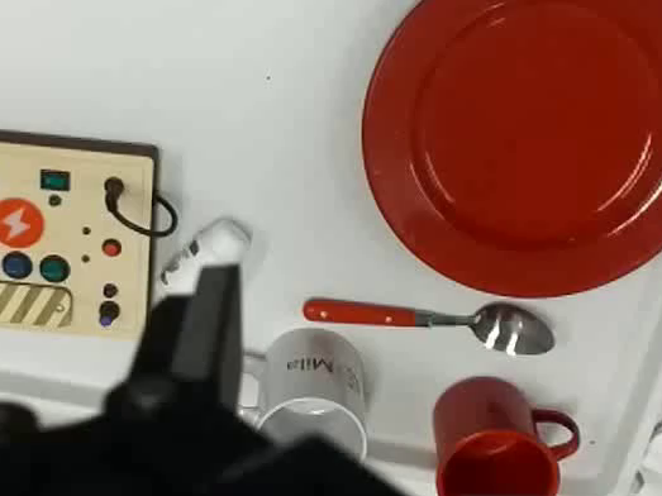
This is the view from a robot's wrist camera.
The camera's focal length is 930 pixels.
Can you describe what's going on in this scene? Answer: A dark gripper reaches in over a white surface holding a red plate, a spoon with a red handle, a white mug with writing on it and a red mug. On the left is a light wooden panel with colorful buttons and a black cable, with a small white object lying beside it.
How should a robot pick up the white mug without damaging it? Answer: Grip it gently by the handle or around its body, keeping it steady so it doesn't knock into anything nearby.
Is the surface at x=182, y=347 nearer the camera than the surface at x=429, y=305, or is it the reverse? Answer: The surface at x=182, y=347
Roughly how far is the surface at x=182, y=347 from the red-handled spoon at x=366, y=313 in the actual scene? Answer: 60.3 cm
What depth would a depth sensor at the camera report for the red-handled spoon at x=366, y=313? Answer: 72.8 cm
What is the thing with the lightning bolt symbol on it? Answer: It looks like a wooden panel fitted with buttons, switches and a short black cable.
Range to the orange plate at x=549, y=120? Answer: 66.2 cm
